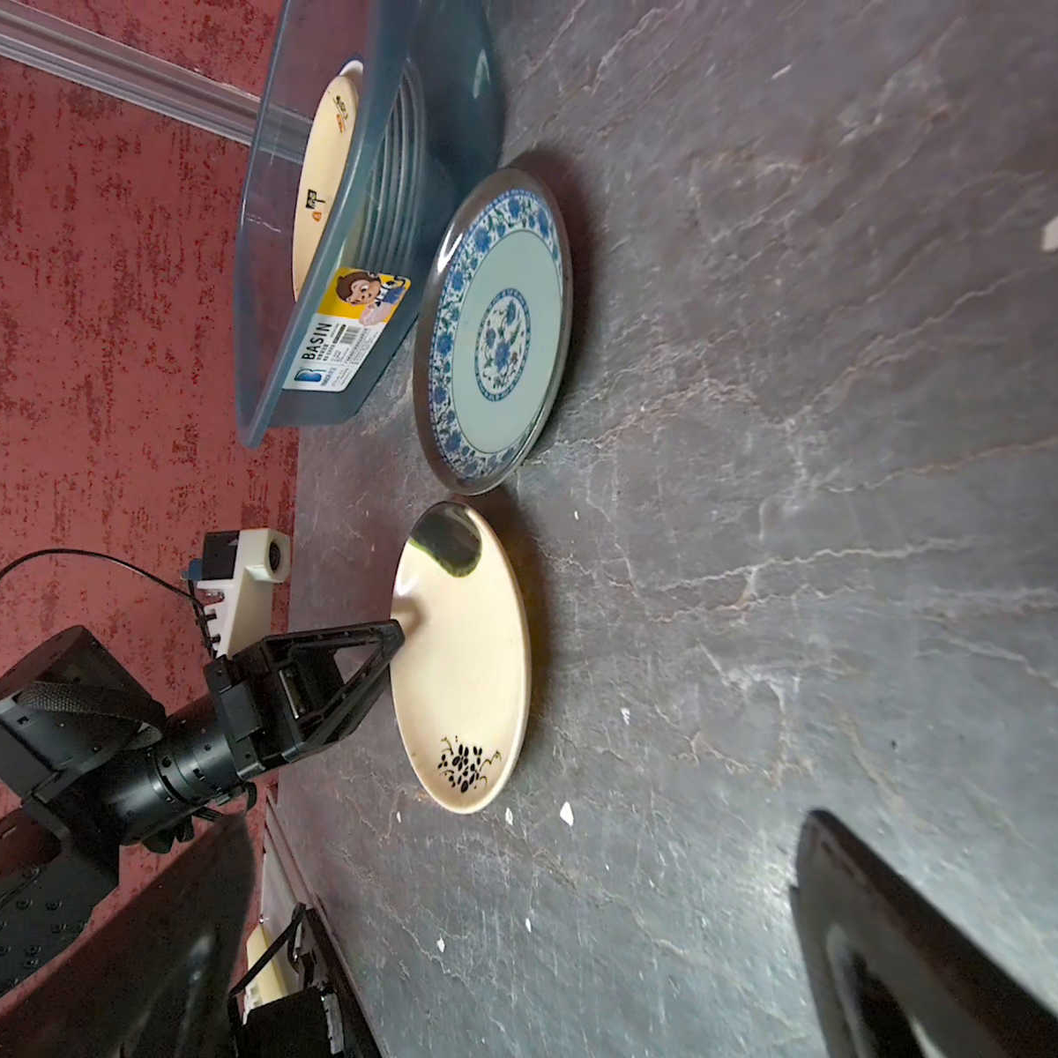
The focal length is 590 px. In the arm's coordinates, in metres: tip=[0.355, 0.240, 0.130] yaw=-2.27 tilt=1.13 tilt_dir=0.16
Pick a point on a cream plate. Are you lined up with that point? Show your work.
Cream plate: pixel (465, 681)
Going straight down, the gripper lands at: (881, 759)
Offset right in the picture ≈ -0.217 m
Offset up in the picture ≈ 0.003 m
Picture right, in the arm's axes = (cos(yaw), sin(yaw)) = (cos(-2.27), sin(-2.27)) = (-0.644, -0.765)
Picture up, in the arm's axes = (-sin(yaw), cos(yaw)) = (0.765, -0.644)
Move = offset right · picture right + offset up · picture up = -0.217 · (-0.644, -0.765) + 0.003 · (0.765, -0.644) = (0.142, 0.164) m
Goal = tip + move = (0.355, 0.240) + (0.142, 0.164) = (0.497, 0.404) m
Distance to move = √(0.142² + 0.164²) = 0.217 m
Lined up (within 0.02 m)? 0.217 ≥ 0.02, so no
